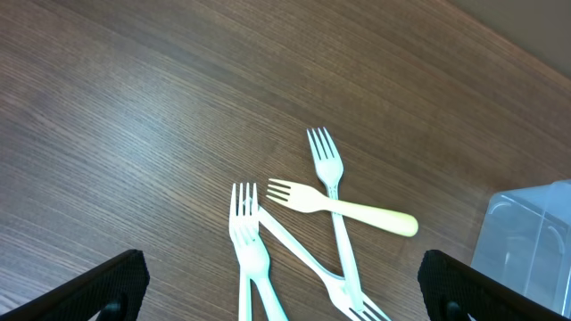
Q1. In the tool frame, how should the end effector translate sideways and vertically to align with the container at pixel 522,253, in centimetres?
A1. Right 25.8 centimetres and down 15.6 centimetres

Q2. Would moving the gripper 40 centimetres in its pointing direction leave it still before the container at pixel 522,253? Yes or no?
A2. No

